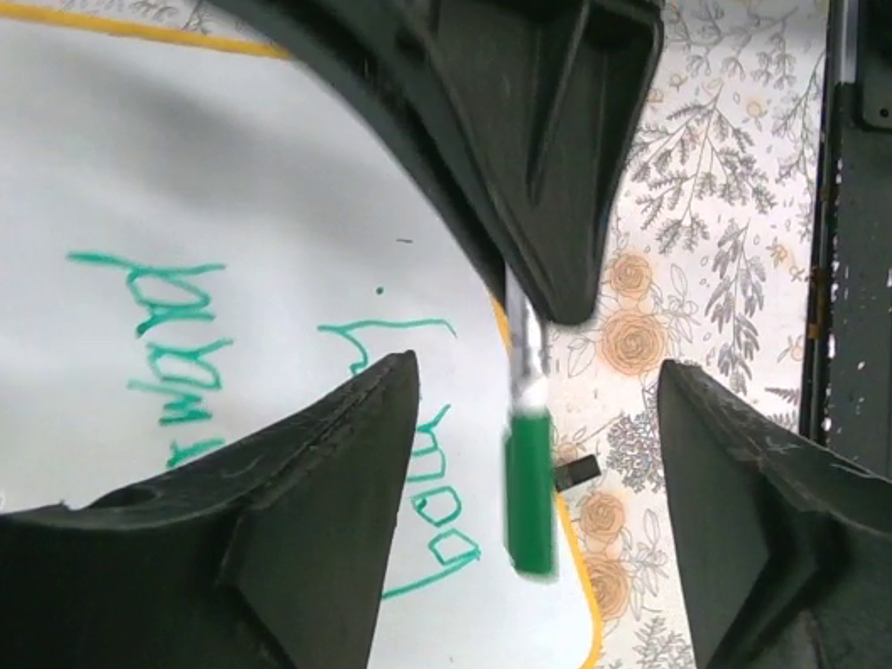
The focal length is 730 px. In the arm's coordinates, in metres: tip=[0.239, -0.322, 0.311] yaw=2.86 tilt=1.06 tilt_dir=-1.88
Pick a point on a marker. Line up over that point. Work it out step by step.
Marker: at (529, 418)
Going straight down, the gripper lands at: (525, 389)
Gap right in the image ~ 0.001 m
Gap up in the image ~ -0.007 m
Image right, in the arm's axes = (cos(yaw), sin(yaw)) = (cos(2.86), sin(2.86)) = (-0.961, 0.278)
Image up, in the arm's axes = (-sin(yaw), cos(yaw)) = (-0.278, -0.961)
Move = gap right * image right + gap up * image up = 0.001 * (-0.961, 0.278) + (-0.007) * (-0.278, -0.961) = (0.001, 0.007) m
Goal = tip + move = (0.239, -0.322) + (0.001, 0.007) = (0.240, -0.315) m
Length of the move = sqrt(0.001**2 + 0.007**2) = 0.007 m
Lined up already (within 0.02 m)? 0.007 < 0.02, so yes
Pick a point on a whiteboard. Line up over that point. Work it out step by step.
Whiteboard: at (81, 176)
Going straight down, the gripper lands at: (525, 389)
Gap right in the image ~ -0.163 m
Gap up in the image ~ 0.082 m
Image right, in the arm's axes = (cos(yaw), sin(yaw)) = (cos(2.86), sin(2.86)) = (-0.961, 0.278)
Image up, in the arm's axes = (-sin(yaw), cos(yaw)) = (-0.278, -0.961)
Move = gap right * image right + gap up * image up = -0.163 * (-0.961, 0.278) + 0.082 * (-0.278, -0.961) = (0.134, -0.124) m
Goal = tip + move = (0.239, -0.322) + (0.134, -0.124) = (0.373, -0.446) m
Length of the move = sqrt(0.134**2 + (-0.124)**2) = 0.183 m
Lined up already (within 0.02 m)? 0.183 >= 0.02, so no
